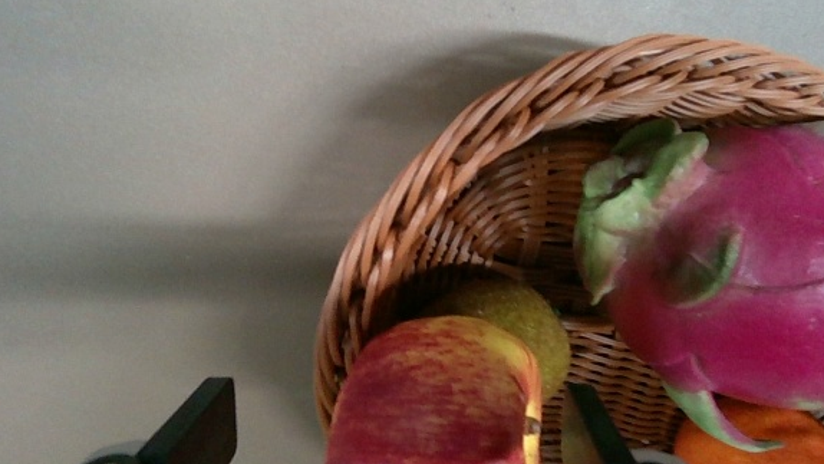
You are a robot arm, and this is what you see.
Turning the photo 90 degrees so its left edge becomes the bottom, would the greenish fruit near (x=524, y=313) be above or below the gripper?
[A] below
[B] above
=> [B]
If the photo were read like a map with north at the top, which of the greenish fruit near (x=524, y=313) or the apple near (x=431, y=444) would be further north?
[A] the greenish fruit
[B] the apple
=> [A]
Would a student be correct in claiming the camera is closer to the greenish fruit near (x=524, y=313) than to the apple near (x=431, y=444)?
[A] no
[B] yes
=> [A]
